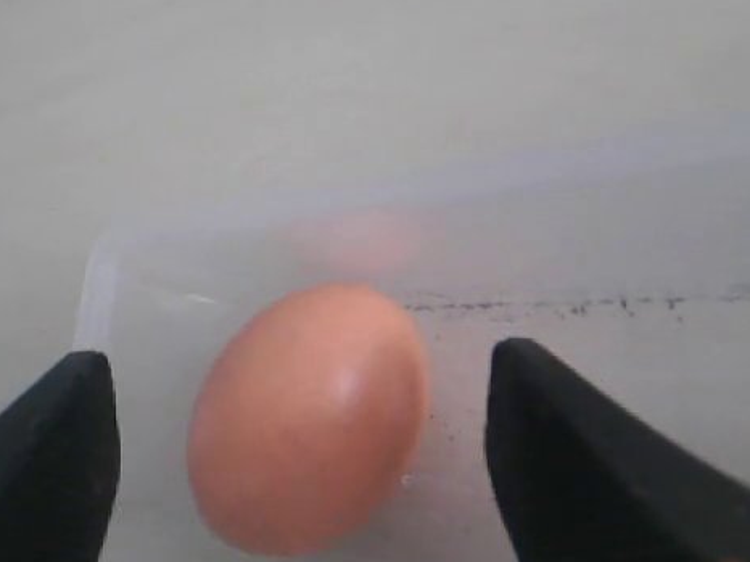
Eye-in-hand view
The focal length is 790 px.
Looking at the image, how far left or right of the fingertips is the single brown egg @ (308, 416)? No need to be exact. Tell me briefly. Approximately 2 mm right.
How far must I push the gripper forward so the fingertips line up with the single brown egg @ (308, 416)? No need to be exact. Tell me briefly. The single brown egg @ (308, 416): 19 mm.
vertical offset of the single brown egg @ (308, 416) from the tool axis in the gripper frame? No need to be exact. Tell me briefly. Approximately 16 mm down.
